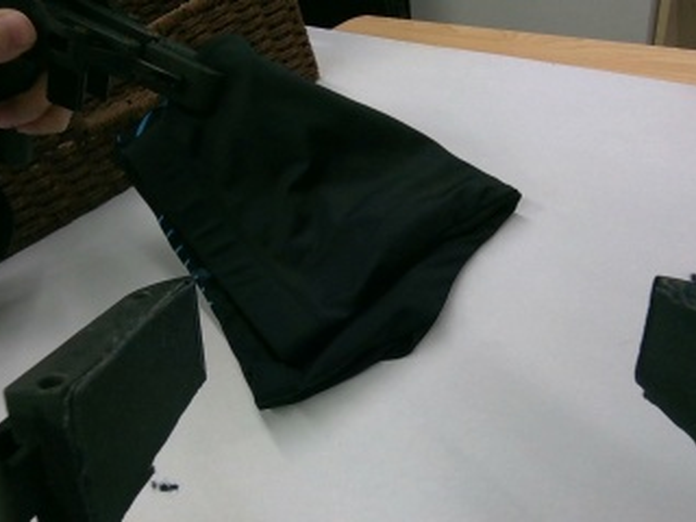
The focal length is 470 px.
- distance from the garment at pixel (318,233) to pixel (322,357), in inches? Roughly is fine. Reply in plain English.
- The distance of the garment at pixel (318,233) from pixel (322,357) is about 3 inches.
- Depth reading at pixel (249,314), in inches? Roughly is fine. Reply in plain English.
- Judging by eye, pixel (249,314) is 10 inches from the camera.
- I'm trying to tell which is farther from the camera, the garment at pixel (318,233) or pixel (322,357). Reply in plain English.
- For the garment at pixel (318,233) versus pixel (322,357), the deeper object is the garment at pixel (318,233).
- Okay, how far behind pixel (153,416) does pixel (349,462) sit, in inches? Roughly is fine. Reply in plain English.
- Behind pixel (153,416), at a greater camera distance, sits pixel (349,462), by 5 inches.
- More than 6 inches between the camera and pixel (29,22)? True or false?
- True
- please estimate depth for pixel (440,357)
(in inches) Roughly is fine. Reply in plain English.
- The z-distance from the camera to pixel (440,357) is 9 inches.
